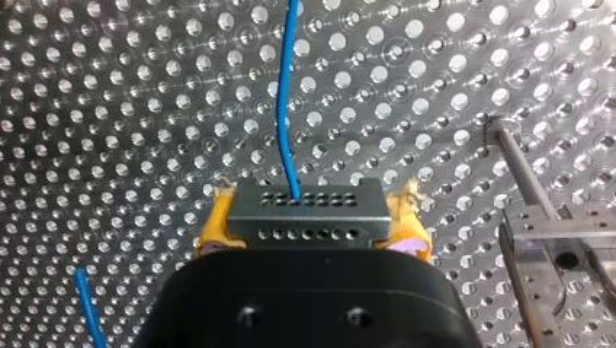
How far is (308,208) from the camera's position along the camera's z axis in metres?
0.12

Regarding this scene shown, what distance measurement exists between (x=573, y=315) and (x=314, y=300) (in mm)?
261

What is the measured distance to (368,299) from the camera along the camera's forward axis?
7.5cm

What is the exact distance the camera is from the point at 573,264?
129mm

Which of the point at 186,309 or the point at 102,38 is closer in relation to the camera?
the point at 186,309

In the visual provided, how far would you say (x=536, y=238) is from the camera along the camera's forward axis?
0.13 meters

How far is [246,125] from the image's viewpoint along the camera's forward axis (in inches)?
10.51

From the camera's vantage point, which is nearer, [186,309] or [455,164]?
[186,309]

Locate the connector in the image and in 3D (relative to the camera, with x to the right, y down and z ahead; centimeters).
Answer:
(305, 215), at (0.0, 1.0, 11.4)

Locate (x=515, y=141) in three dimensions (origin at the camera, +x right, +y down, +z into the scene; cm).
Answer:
(10.3, -1.9, 21.6)

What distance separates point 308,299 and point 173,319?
0.02 metres

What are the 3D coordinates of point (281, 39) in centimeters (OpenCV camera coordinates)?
(-1.4, -7.7, 24.1)

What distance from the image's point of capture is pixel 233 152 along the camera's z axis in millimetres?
277

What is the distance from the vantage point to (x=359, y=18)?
0.23 metres

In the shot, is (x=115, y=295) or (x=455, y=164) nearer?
(x=455, y=164)

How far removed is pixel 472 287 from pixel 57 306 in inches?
13.25

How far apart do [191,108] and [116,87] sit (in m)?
0.05

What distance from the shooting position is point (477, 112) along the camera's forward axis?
0.23m
